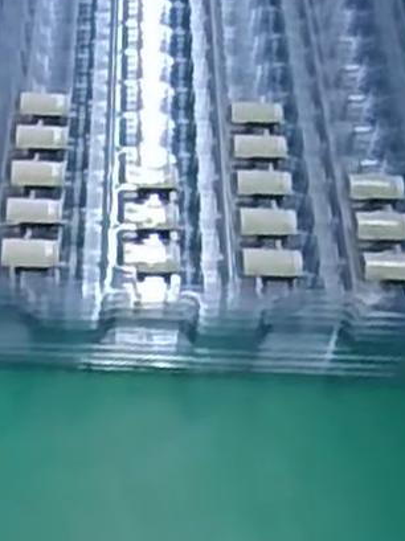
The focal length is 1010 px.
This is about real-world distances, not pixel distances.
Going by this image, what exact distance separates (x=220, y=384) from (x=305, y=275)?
0.049 meters

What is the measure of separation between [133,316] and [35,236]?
0.047 meters

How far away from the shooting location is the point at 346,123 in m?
0.418

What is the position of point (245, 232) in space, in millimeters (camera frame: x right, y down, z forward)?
(16, -14, 375)

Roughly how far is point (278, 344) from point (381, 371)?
0.038m

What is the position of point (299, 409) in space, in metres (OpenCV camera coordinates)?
(0.034, 0.049, 0.365)

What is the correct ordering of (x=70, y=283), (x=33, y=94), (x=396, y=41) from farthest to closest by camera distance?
(x=396, y=41), (x=33, y=94), (x=70, y=283)

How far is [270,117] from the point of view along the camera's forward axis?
41.8 centimetres

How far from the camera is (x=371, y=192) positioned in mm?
393

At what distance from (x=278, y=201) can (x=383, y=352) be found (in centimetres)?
6.8

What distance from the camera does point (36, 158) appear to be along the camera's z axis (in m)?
0.391

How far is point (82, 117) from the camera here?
0.410 m

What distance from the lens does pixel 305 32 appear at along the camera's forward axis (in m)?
0.454

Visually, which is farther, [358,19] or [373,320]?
[358,19]

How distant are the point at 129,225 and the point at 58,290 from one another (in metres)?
0.039

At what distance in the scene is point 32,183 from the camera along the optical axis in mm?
383

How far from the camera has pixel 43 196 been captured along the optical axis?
377 millimetres

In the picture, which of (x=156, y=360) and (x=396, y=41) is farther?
(x=396, y=41)

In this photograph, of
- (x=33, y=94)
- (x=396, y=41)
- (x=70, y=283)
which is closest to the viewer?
(x=70, y=283)

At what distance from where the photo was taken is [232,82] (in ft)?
1.413

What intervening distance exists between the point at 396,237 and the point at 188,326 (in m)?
0.085

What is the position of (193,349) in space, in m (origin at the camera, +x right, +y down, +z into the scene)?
(-0.003, 0.028, 0.361)

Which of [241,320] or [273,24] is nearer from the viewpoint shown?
[241,320]
